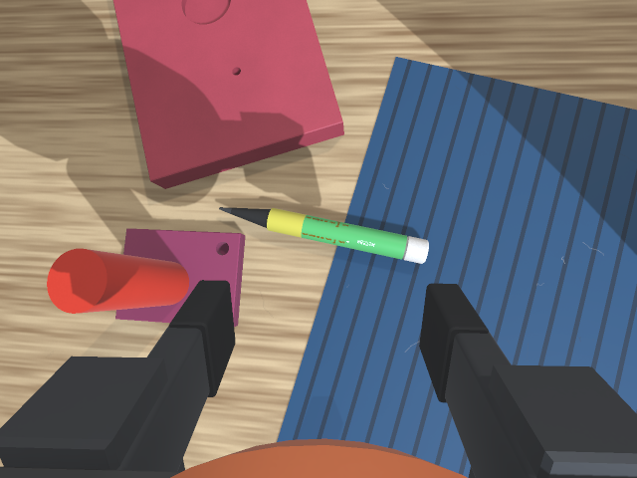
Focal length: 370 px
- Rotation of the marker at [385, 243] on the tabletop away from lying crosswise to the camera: 13°
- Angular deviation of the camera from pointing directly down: 10°
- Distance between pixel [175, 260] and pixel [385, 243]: 0.12 m
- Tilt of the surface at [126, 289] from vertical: 0°
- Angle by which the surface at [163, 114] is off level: 0°
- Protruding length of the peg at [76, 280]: 0.07 m
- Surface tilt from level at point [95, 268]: 0°
